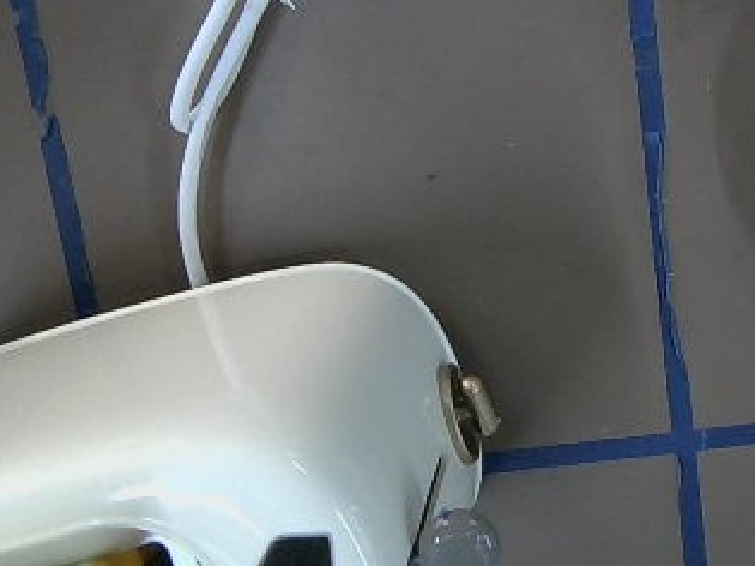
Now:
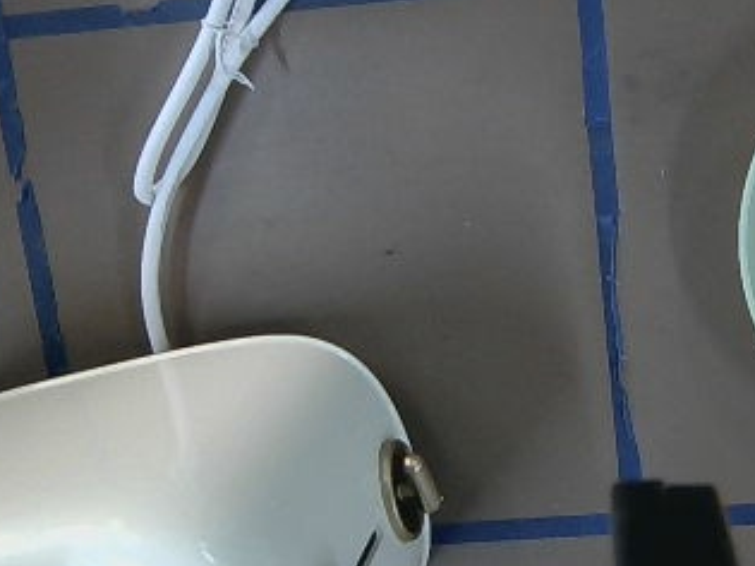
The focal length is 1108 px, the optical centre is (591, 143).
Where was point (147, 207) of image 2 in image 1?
[184, 135]
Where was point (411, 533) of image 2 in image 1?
[472, 456]
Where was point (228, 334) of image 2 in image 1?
[269, 265]
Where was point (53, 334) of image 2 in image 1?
[82, 275]
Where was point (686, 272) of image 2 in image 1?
[733, 186]
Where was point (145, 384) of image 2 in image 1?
[194, 316]
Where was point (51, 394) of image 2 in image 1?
[92, 331]
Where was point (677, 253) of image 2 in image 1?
[724, 167]
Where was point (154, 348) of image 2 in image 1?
[193, 283]
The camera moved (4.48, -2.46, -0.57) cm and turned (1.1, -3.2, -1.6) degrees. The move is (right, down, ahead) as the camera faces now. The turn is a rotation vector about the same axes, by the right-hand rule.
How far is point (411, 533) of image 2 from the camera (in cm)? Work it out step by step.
Same point in image 1: (472, 456)
Lens distortion: small
Without the rotation = (472, 456) rotated by (-1.1, 3.2, 1.6) degrees = (525, 475)
Shift in x = 525 - 411 = 114 px
Pixels from centre = 525 - 591 = -66 px
Depth = (focal length * move right - pixels from centre * move ahead) / shift = (1108 * 4.48 - (-66) * (-0.57)) / 114 = (4963.84 - 37.62) / 114 = 4926.22 / 114 = 43.2 cm
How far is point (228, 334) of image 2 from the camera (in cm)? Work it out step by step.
Same point in image 1: (269, 265)
Lens distortion: small
Without the rotation = (269, 265) rotated by (-1.1, 3.2, 1.6) degrees = (331, 277)
Shift in x = 331 - 228 = 103 px
Pixels from centre = 331 - 591 = -260 px
Depth = (focal length * move right - pixels from centre * move ahead) / shift = (1108 * 4.48 - (-260) * (-0.57)) / 103 = (4963.84 - 148.2) / 103 = 4815.64 / 103 = 46.8 cm
